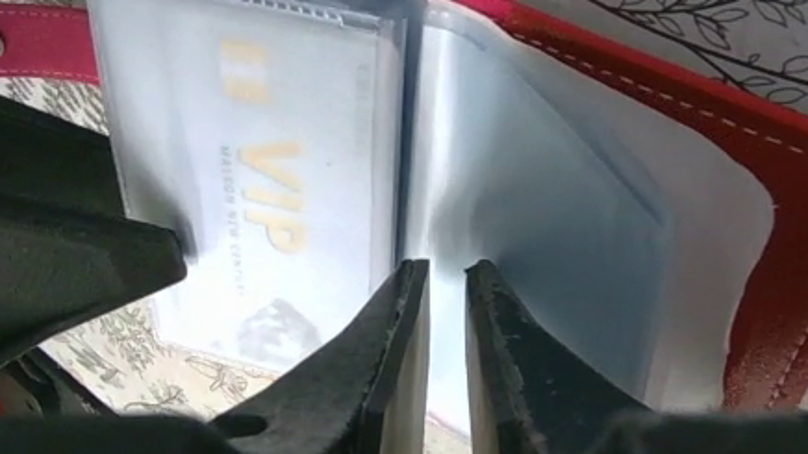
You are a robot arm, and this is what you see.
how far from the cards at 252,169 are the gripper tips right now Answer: 4.1 centimetres
